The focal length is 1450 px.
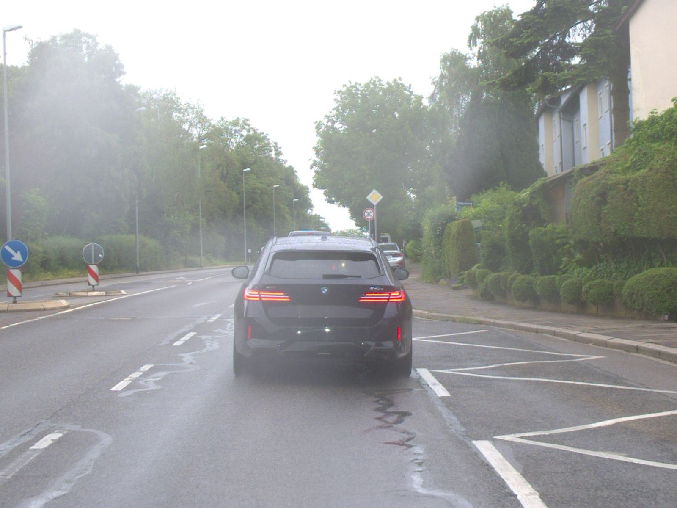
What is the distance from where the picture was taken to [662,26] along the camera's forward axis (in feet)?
111

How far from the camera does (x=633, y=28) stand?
1367 inches

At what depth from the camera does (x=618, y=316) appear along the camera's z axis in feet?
82.9

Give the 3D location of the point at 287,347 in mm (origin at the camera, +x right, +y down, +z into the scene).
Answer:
(-494, 909, 14150)

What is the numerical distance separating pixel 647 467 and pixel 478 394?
440cm

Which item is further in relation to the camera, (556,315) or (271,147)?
(556,315)

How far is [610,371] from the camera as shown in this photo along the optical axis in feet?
53.8

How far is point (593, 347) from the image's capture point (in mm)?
19694

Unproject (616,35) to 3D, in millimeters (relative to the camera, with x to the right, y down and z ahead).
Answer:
(7993, -6235, 41717)

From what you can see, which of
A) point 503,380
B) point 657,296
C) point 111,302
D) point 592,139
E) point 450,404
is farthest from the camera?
point 592,139

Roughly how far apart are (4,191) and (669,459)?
1888 inches

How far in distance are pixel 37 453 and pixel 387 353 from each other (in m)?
5.06

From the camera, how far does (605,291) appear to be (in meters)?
25.2

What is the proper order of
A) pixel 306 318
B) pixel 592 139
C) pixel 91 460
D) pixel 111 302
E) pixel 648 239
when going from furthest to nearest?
pixel 592 139 > pixel 111 302 > pixel 648 239 > pixel 306 318 > pixel 91 460

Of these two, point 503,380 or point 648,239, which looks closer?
point 503,380

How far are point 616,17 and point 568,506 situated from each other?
35454 mm

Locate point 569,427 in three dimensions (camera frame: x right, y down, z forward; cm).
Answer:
(187, 139, 1176)

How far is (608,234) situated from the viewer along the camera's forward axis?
2539 cm

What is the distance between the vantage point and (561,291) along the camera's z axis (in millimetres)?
27234

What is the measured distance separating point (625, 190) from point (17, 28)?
38028 millimetres

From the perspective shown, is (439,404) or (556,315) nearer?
(439,404)

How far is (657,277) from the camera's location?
23.7 m

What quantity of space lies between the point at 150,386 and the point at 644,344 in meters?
7.82
